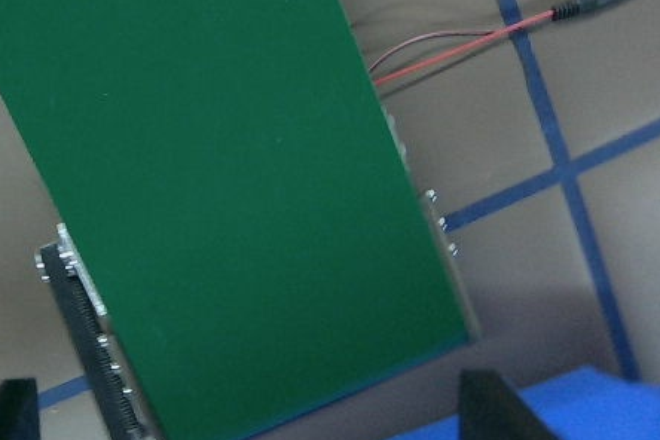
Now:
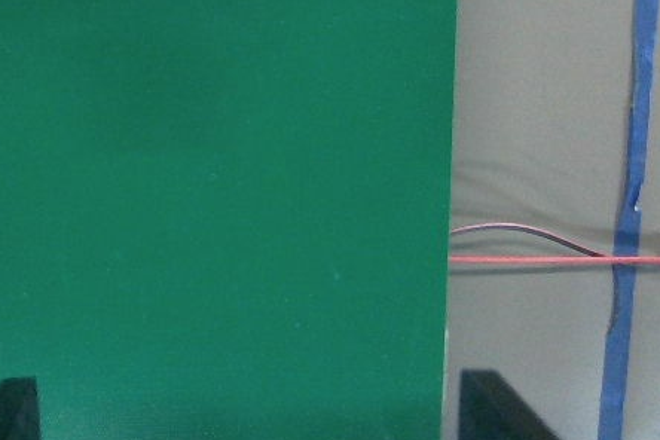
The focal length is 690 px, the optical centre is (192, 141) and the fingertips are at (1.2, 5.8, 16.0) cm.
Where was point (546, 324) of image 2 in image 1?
[482, 95]
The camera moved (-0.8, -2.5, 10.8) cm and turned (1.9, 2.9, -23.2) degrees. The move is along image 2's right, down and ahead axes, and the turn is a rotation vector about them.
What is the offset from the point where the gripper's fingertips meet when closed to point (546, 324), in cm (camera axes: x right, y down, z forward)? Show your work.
Same point in image 1: (482, 95)
Lens distortion: small
With the camera's turn undone = (482, 95) rotated by (-1.9, -2.9, 23.2) degrees = (433, 227)
Shift in x = 433 - 546 = -113 px
Pixels from centre = 433 - 192 = 241 px
Depth = (focal length * move right - pixels from centre * move ahead) / shift = (690 * (-0.8) - 241 * 10.8) / (-113) = (-552 - 2602.8) / (-113) = -3154.8 / (-113) = 27.9 cm
Right of the camera = (x - centre x) * depth / focal length = (546 - 192) * 27.9 / 690 = 14.3 cm
Down from the camera = (y - centre y) * depth / focal length = (324 - 141) * 27.9 / 690 = 7.4 cm
Offset = (right, down, depth) - fingertips = (14.3, 7.4, 27.9) - (1.2, 5.8, 16.0) = (13.1, 1.6, 11.9) cm
Between the fingers? no
